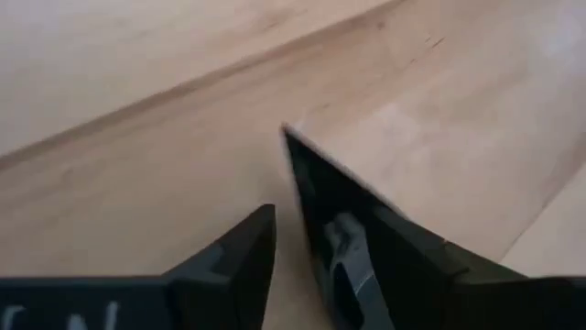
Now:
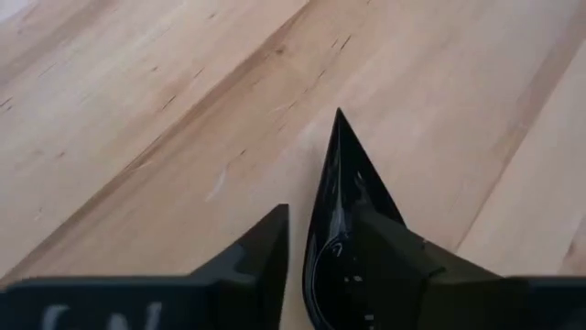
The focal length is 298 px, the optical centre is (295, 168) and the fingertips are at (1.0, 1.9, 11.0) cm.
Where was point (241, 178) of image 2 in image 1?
[319, 129]
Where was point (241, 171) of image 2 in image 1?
[320, 123]
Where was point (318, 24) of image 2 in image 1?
[419, 15]
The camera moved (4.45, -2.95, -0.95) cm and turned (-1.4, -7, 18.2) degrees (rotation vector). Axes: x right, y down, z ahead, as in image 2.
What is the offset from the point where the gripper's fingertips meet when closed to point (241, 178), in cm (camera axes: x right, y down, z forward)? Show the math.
Same point in image 1: (319, 129)
Lens distortion: small
With the camera's turn undone = (319, 129) rotated by (1.4, 7, -18.2) degrees = (341, 110)
Parallax in x = 341 - 241 = 100 px
Pixels from centre = 341 - 295 = 46 px
Depth = (focal length * move right - pixels from centre * move ahead) / parallax = (298 * 4.45 - 46 * (-0.95)) / 100 = (1326.1 - (-43.7)) / 100 = 1369.8 / 100 = 13.7 cm
Right of the camera = (x - centre x) * depth / focal length = (241 - 295) * 13.7 / 298 = -2.5 cm
Down from the camera = (y - centre y) * depth / focal length = (178 - 168) * 13.7 / 298 = 0.5 cm
From the fingertips = (right, down, depth) - fingertips = (-2.5, 0.5, 13.7) - (1.0, 1.9, 11.0) = (-3.5, -1.4, 2.7) cm
Would the fingertips close on that exact spot? no
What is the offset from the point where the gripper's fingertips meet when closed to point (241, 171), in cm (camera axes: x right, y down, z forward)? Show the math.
Same point in image 1: (320, 123)
Lens distortion: small
With the camera's turn undone = (320, 123) rotated by (1.4, 7, -18.2) degrees = (340, 103)
Parallax in x = 340 - 241 = 99 px
Pixels from centre = 340 - 295 = 45 px
Depth = (focal length * move right - pixels from centre * move ahead) / parallax = (298 * 4.45 - 45 * (-0.95)) / 99 = (1326.1 - (-42.75)) / 99 = 1368.85 / 99 = 13.8 cm
Right of the camera = (x - centre x) * depth / focal length = (241 - 295) * 13.8 / 298 = -2.5 cm
Down from the camera = (y - centre y) * depth / focal length = (171 - 168) * 13.8 / 298 = 0.1 cm
From the fingertips = (right, down, depth) - fingertips = (-2.5, 0.1, 13.8) - (1.0, 1.9, 11.0) = (-3.5, -1.8, 2.8) cm
Would the fingertips close on that exact spot? no
